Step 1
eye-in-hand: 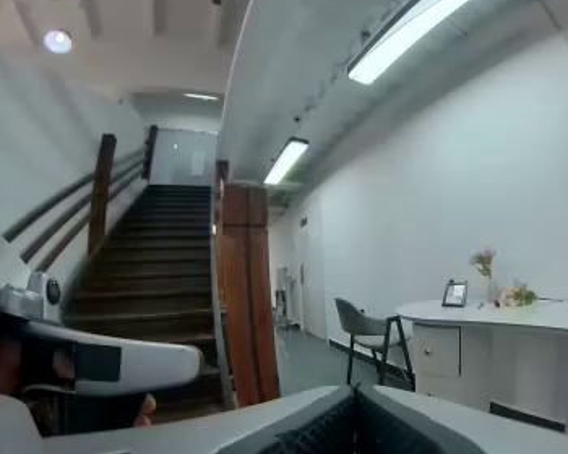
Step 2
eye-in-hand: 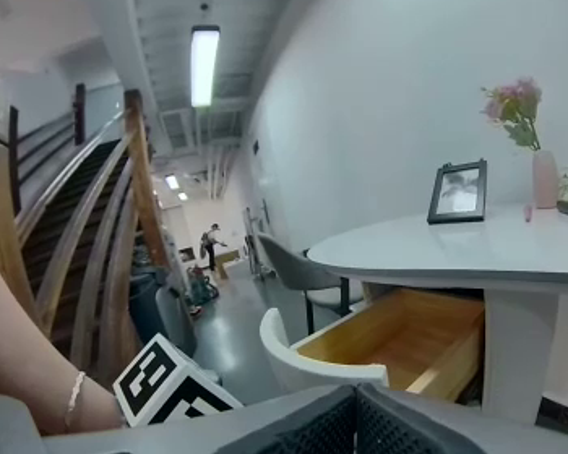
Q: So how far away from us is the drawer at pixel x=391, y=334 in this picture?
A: 0.45 meters
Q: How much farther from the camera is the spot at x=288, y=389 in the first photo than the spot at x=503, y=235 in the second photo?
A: 1.66 meters
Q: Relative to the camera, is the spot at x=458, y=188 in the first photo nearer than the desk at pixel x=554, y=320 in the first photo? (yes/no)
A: no
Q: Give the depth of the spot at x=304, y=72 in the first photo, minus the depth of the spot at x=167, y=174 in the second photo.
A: -2.39 meters
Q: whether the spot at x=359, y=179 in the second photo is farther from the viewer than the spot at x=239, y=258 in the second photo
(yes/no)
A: no
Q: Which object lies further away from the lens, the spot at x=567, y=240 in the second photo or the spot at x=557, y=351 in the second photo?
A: the spot at x=557, y=351 in the second photo
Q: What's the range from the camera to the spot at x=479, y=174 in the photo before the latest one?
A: 1.20 meters
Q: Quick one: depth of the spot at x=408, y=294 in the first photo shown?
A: 1.75 meters
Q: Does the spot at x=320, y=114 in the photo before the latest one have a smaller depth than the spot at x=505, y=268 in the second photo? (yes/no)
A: no
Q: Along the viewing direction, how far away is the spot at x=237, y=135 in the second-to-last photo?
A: 2.79 meters
